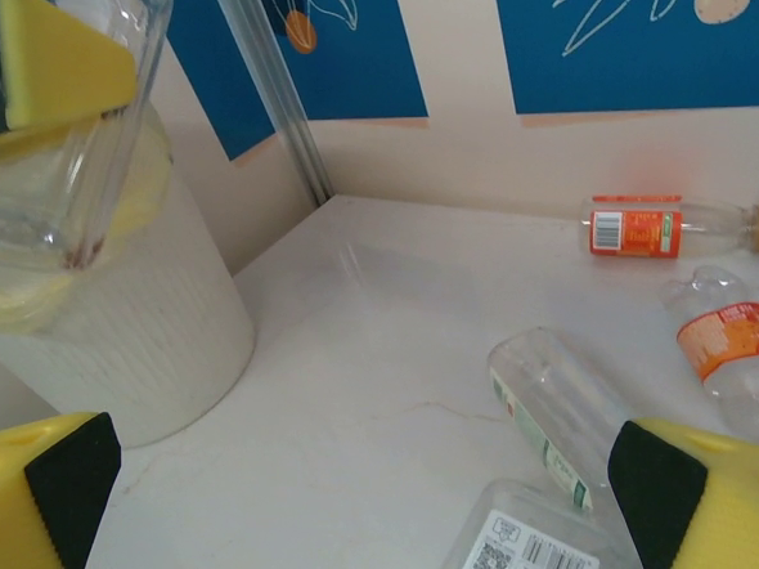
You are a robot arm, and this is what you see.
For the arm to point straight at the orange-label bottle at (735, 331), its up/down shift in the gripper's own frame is 121 mm down.
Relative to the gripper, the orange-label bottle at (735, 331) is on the right.
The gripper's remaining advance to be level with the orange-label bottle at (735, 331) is 211 mm.
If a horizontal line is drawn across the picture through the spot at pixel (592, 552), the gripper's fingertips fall above it.
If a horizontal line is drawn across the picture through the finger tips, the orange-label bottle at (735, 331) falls above it.
